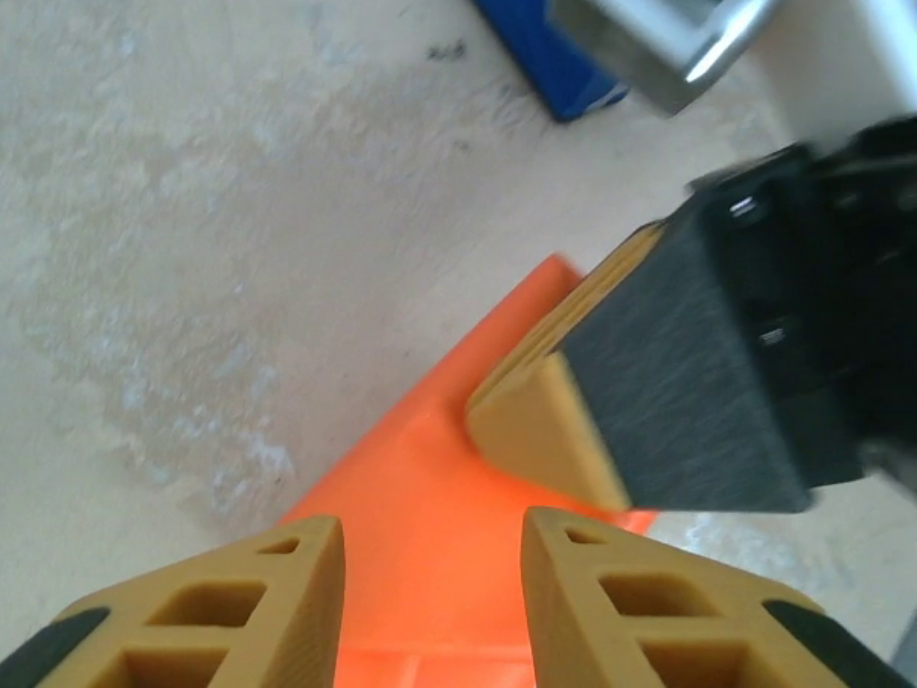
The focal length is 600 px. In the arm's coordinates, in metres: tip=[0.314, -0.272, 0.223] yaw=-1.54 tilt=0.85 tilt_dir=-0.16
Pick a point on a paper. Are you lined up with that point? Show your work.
Paper: at (445, 461)
Going straight down, the gripper lands at: (383, 540)
Error right in the picture ≈ 0.016 m
Error up in the picture ≈ 0.020 m
Picture right, in the arm's axes = (cos(yaw), sin(yaw)) = (cos(-1.54), sin(-1.54)) = (0.031, -1.000)
Picture up, in the arm's axes = (-sin(yaw), cos(yaw)) = (1.000, 0.031)
Move = error right × picture right + error up × picture up = 0.016 × (0.031, -1.000) + 0.020 × (1.000, 0.031) = (0.020, -0.015) m
New position = tip + move = (0.314, -0.272) + (0.020, -0.015) = (0.334, -0.287) m
Distance to move = √(0.020² + (-0.015)²) = 0.025 m
Lined up (within 0.02 m)? 0.025 ≥ 0.02, so no
